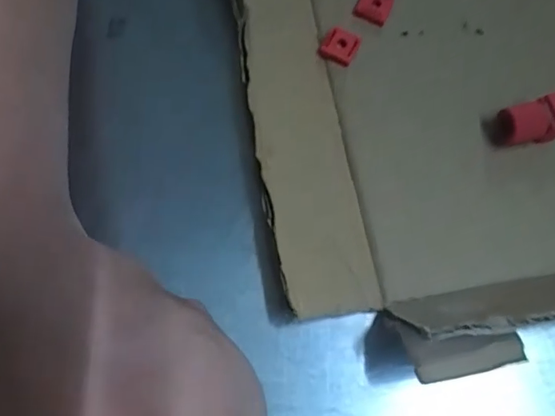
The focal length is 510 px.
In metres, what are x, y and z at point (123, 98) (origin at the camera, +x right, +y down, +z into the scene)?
(-0.086, -0.061, 0.286)

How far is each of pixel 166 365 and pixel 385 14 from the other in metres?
0.167

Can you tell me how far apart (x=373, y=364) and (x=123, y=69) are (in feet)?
0.609

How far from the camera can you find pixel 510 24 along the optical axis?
22.4cm

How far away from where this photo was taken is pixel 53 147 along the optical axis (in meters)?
0.188

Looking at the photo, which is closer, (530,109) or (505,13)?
(530,109)

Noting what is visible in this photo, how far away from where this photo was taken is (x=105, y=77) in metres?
0.270

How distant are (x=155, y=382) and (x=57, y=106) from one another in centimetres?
12.4

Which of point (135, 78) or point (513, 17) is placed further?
point (135, 78)

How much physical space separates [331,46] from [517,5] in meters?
0.090

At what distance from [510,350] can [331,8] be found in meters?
0.144

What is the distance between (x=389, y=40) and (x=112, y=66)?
0.138 metres

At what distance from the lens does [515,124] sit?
190 millimetres

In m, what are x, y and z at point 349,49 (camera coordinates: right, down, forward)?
(0.028, -0.062, 0.202)

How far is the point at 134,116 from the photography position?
30.2cm

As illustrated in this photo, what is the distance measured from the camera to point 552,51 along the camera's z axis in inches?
9.25

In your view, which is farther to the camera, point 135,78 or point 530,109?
point 135,78

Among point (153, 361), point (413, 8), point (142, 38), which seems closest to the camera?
point (153, 361)

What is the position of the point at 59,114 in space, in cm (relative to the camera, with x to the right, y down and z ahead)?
(-8.0, -3.4, 18.8)

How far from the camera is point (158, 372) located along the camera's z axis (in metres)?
0.103

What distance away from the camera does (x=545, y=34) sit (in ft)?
0.759

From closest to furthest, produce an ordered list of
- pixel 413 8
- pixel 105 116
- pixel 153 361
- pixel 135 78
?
pixel 153 361 < pixel 413 8 < pixel 135 78 < pixel 105 116

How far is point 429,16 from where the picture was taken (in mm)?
215
